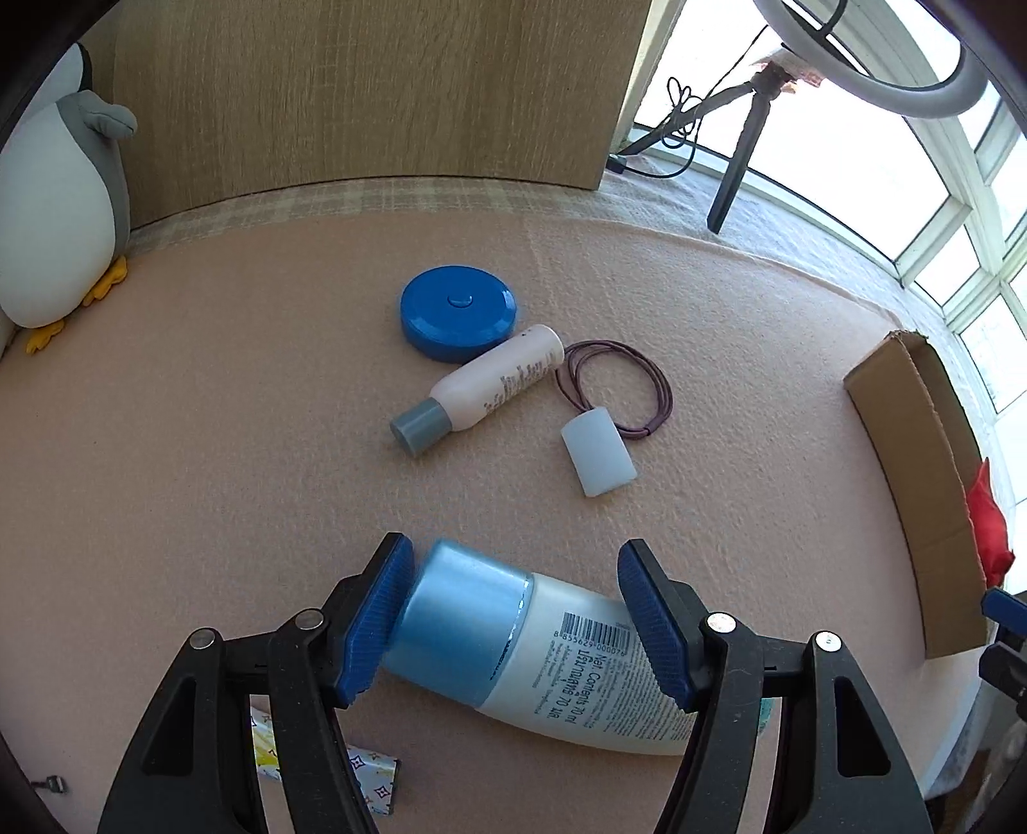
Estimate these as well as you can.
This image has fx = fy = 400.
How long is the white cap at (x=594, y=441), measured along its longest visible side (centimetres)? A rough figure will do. 3 cm
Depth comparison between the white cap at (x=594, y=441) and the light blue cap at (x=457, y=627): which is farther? the white cap
